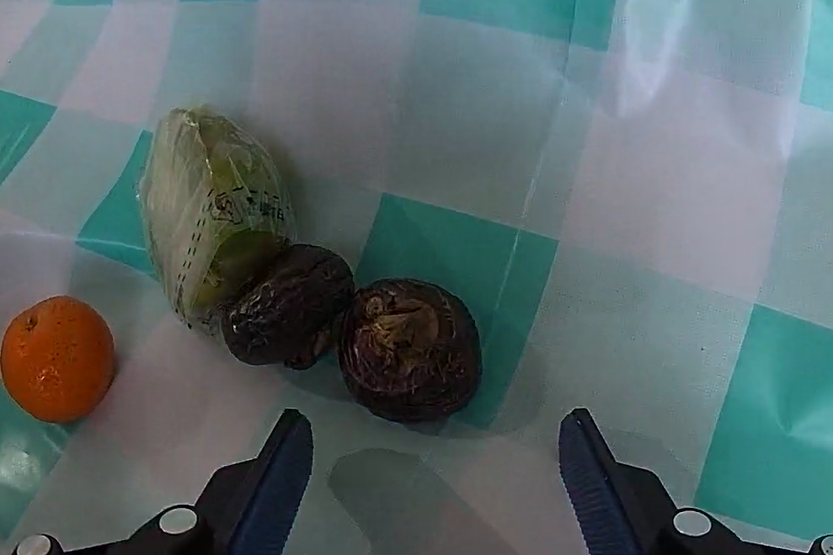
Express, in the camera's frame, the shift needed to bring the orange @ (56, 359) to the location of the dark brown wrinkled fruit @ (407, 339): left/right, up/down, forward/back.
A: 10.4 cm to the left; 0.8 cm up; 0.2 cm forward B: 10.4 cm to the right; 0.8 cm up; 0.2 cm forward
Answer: B: 10.4 cm to the right; 0.8 cm up; 0.2 cm forward
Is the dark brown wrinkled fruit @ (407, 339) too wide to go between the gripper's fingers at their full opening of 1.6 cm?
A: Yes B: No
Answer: A: Yes
